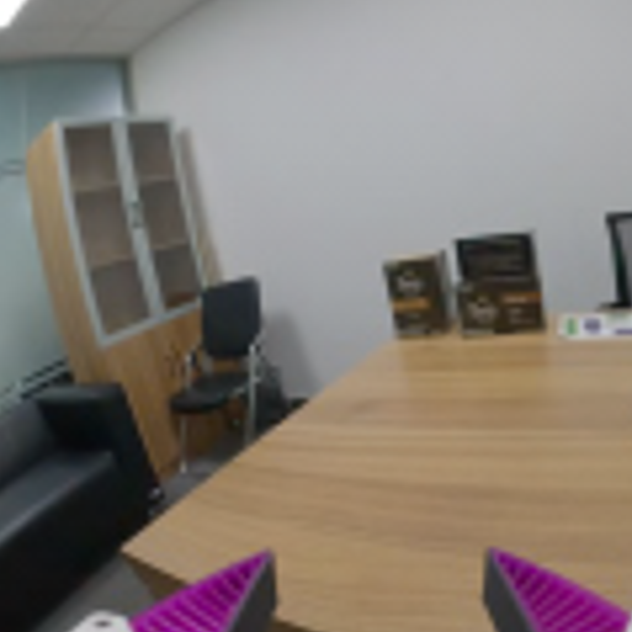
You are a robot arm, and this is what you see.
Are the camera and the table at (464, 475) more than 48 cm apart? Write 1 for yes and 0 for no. 0
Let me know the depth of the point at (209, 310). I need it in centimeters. 247.7 cm.
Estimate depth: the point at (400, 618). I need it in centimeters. 23.7 cm.
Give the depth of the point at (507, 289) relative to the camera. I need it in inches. 28.5 in.
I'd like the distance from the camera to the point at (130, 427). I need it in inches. 66.3 in.
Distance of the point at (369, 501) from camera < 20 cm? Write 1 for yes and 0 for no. 0
